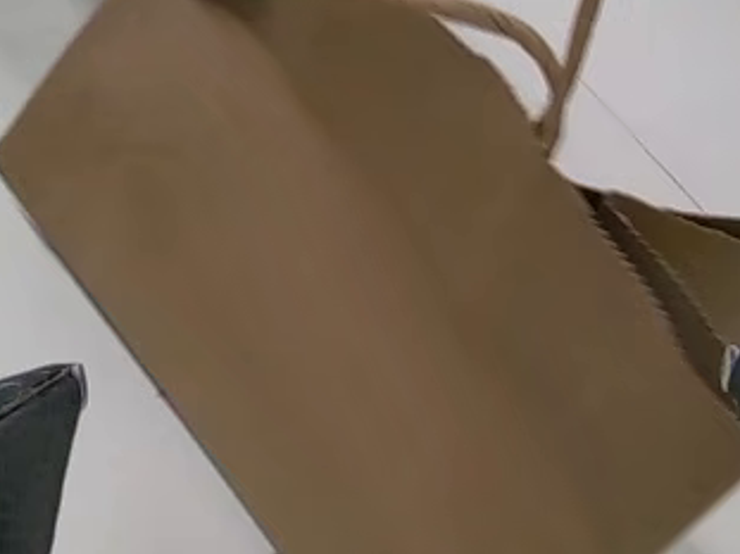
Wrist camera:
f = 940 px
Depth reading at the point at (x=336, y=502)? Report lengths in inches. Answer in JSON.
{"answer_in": 9.4}
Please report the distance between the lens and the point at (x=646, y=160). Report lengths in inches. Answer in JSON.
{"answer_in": 15.2}
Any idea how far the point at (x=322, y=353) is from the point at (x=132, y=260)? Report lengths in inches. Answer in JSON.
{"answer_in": 2.9}
